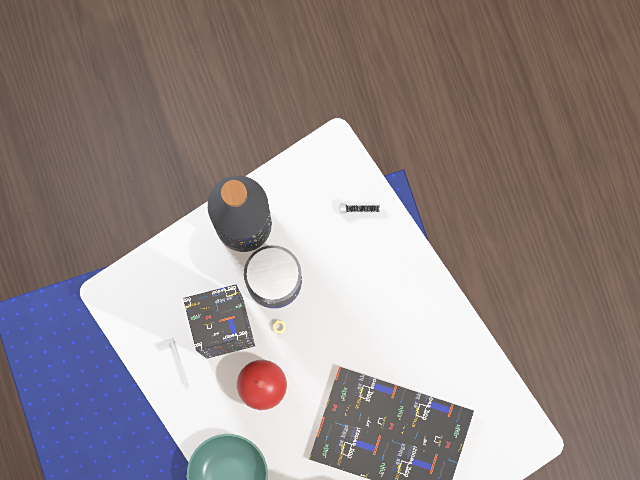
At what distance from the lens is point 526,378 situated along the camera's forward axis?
3.167m

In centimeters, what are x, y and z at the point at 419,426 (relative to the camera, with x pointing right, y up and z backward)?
(13.1, -24.6, -229.1)

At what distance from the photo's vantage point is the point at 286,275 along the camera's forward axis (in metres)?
2.216

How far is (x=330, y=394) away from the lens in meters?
2.296

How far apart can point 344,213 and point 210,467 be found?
381 mm

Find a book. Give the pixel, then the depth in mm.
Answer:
[389, 431], 2291 mm

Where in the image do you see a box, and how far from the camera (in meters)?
[219,321], 2.101 meters

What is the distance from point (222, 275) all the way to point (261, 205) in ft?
0.732

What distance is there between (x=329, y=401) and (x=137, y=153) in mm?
1049

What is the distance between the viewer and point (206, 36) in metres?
3.236

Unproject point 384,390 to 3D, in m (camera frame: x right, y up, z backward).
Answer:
(0.085, -0.199, -2.297)

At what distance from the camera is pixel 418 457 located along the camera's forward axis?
228.7 centimetres

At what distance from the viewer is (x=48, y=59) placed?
323.0cm

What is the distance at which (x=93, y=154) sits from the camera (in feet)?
10.531

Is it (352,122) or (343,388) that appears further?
(352,122)

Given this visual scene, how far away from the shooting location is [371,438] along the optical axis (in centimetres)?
228.9

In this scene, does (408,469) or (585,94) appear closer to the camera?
(408,469)

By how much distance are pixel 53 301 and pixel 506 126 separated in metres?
1.177
